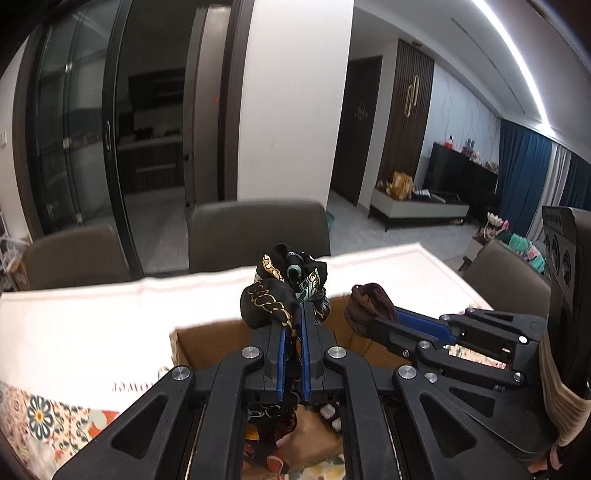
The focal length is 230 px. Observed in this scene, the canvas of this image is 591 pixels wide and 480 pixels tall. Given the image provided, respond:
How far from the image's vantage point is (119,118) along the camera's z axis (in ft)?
6.89

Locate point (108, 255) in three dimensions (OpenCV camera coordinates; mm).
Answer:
(-438, 11, 407)

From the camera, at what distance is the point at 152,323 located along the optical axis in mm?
345

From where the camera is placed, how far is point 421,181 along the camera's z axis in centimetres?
265.7

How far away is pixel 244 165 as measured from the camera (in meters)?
1.16

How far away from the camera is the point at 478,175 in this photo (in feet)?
8.74

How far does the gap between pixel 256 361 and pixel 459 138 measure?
3.95m

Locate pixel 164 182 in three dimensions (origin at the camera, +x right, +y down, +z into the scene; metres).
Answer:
(-1.762, -0.942, 2.661)

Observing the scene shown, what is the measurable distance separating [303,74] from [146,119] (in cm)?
268.4

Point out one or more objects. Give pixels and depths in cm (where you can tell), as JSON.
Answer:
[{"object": "open cardboard box", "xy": [207, 340], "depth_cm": 20.1}, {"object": "white runner", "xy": [92, 332]}, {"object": "brown cloth", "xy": [369, 305], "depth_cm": 14.6}]

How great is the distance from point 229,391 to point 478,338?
145 millimetres

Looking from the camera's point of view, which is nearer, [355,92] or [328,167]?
[328,167]

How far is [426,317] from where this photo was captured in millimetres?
126

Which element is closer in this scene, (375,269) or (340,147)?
(375,269)

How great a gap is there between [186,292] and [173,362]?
292 mm

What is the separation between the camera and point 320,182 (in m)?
1.38

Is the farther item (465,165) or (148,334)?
(465,165)

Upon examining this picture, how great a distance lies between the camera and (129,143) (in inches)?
86.35
